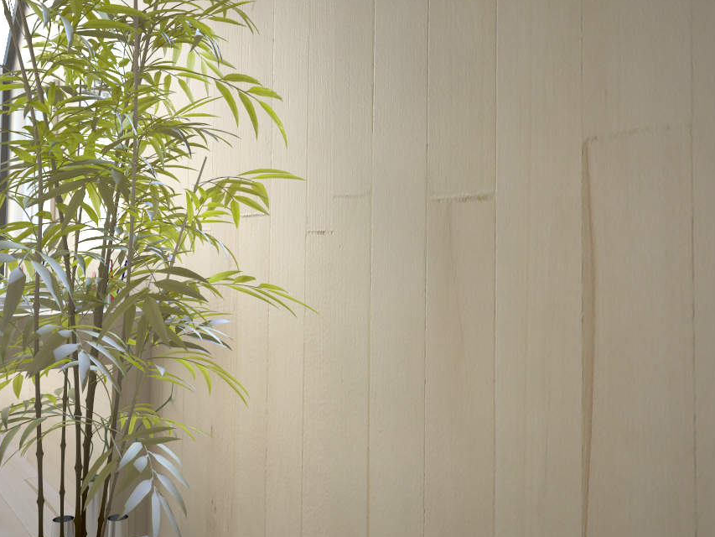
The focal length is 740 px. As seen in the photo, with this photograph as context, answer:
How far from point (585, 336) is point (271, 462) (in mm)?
1058

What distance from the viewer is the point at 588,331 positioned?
114 centimetres

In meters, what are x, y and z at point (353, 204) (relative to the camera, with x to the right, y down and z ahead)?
(-0.01, -0.14, 1.64)

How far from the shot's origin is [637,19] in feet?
3.46

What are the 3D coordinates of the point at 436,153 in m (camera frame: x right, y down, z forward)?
(0.15, -0.22, 1.42)

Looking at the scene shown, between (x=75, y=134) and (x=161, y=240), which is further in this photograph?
(x=161, y=240)

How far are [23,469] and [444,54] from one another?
9.59 feet

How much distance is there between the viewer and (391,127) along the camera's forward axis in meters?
1.53

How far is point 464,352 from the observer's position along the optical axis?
1.36 meters

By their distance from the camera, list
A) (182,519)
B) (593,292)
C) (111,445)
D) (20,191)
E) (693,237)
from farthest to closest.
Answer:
(20,191)
(182,519)
(111,445)
(593,292)
(693,237)

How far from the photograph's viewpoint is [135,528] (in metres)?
2.63

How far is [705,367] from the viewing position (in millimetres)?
987

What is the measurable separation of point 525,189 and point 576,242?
0.14 metres

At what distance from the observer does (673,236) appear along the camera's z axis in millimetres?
1018

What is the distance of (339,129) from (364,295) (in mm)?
389

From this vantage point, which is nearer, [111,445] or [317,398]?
[111,445]

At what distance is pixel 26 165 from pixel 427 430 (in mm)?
931

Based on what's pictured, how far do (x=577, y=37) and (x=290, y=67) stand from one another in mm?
901

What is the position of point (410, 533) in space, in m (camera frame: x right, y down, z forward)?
(0.10, 0.52, 1.49)

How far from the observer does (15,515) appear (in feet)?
9.31

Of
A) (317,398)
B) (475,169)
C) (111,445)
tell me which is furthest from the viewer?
(317,398)

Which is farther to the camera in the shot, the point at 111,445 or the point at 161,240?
the point at 161,240

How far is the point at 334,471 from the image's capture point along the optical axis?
1703mm
